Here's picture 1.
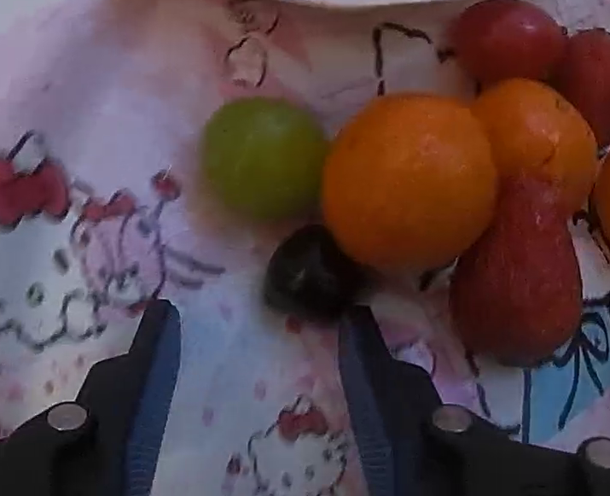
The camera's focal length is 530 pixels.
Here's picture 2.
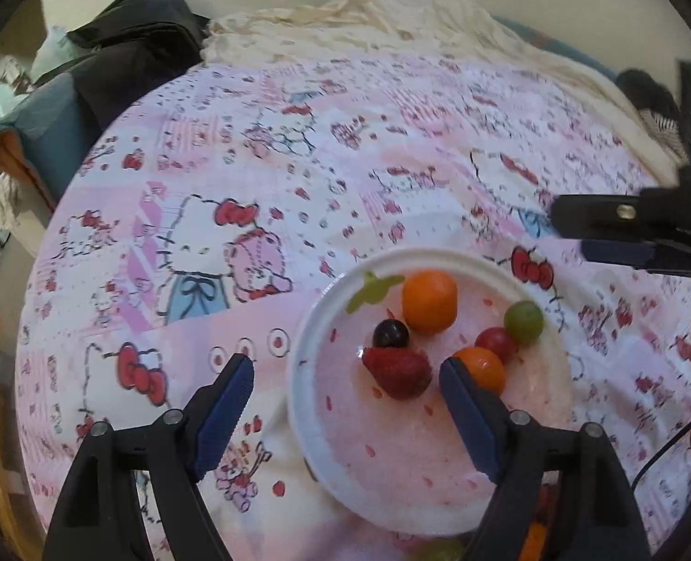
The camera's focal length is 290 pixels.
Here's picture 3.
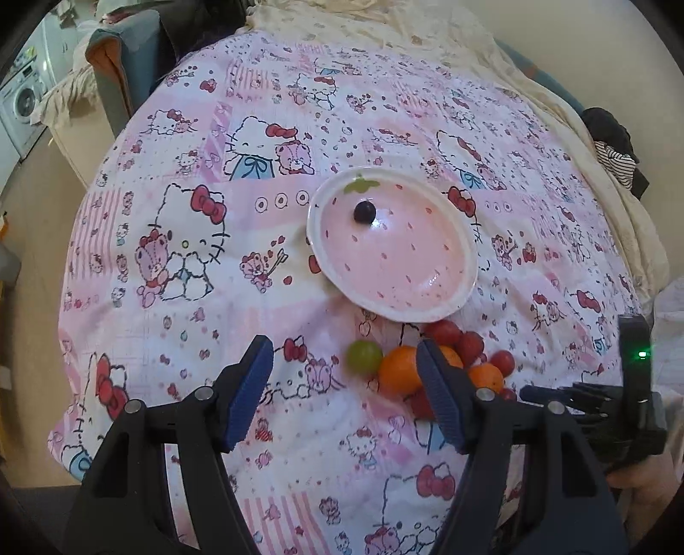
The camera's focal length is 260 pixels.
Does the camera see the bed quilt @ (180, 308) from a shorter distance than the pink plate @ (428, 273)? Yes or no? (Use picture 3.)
Yes
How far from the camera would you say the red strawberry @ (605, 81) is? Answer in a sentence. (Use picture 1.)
The distance from the camera to the red strawberry @ (605, 81) is 14.3 centimeters.
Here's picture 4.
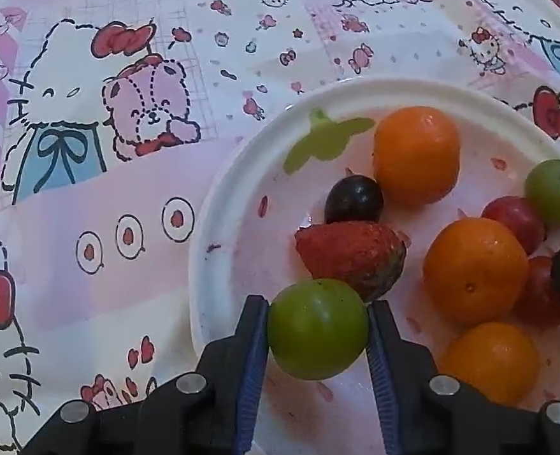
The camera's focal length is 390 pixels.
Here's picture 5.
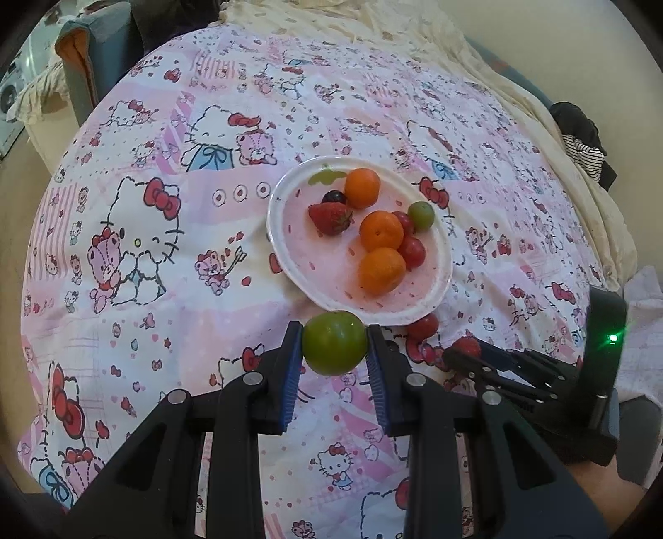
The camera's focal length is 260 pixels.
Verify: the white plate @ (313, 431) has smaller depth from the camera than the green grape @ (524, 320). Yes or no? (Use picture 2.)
Yes
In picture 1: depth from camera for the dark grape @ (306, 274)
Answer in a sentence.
Relative to the camera, the dark grape @ (306, 274) sits at a depth of 12.7 centimeters.
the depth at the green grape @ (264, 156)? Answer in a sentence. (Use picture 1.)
The range from the camera to the green grape @ (264, 156) is 12.1 centimeters.
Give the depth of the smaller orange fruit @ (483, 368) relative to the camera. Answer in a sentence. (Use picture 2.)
The smaller orange fruit @ (483, 368) is at a depth of 15.0 centimeters.
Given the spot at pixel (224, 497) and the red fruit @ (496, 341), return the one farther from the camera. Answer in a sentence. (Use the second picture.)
Out of the spot at pixel (224, 497) and the red fruit @ (496, 341), the one further from the camera is the red fruit @ (496, 341).
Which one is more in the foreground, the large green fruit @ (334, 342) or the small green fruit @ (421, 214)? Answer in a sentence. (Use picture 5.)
For the large green fruit @ (334, 342) versus the small green fruit @ (421, 214), closer to the camera is the large green fruit.
